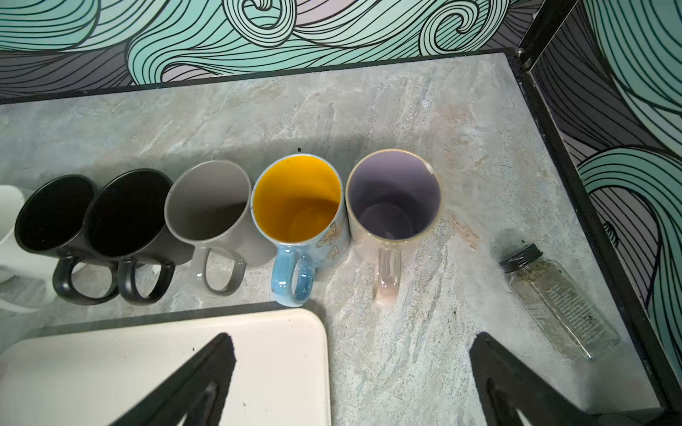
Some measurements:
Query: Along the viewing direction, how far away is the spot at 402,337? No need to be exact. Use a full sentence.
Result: From where the picture was taken, the spot at 402,337 is about 0.27 metres away.
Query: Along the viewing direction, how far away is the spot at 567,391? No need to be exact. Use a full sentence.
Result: From where the picture was taken, the spot at 567,391 is about 0.25 metres away.
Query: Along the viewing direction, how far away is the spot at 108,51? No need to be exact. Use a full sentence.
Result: From where the picture was taken, the spot at 108,51 is about 0.42 metres away.
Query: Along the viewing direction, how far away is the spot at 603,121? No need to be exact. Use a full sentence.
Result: From where the picture was taken, the spot at 603,121 is about 0.35 metres away.
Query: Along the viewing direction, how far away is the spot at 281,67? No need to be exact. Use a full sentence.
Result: From where the picture was taken, the spot at 281,67 is about 0.46 metres away.
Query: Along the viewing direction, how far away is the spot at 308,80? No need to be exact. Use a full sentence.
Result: From where the picture was taken, the spot at 308,80 is about 0.43 metres away.
